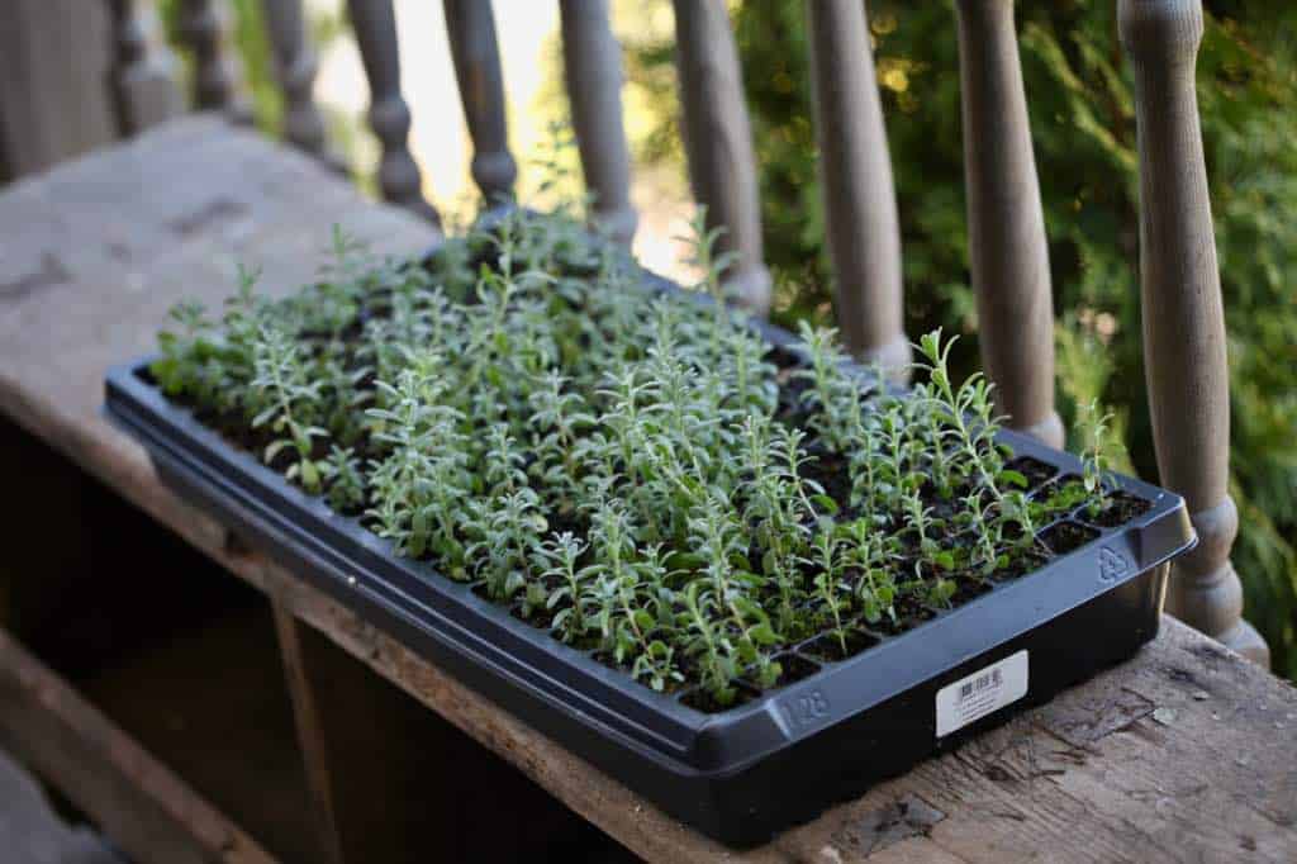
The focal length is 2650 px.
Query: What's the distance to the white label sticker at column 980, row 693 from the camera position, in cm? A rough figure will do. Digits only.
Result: 129
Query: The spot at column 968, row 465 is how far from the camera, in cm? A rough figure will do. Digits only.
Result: 133
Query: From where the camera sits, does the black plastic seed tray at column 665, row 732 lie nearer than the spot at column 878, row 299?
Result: Yes.
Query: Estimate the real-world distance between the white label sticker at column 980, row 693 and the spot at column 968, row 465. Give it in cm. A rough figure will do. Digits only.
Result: 12
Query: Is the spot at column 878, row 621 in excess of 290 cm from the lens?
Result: No.
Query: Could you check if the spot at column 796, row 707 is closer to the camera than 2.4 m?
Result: Yes.
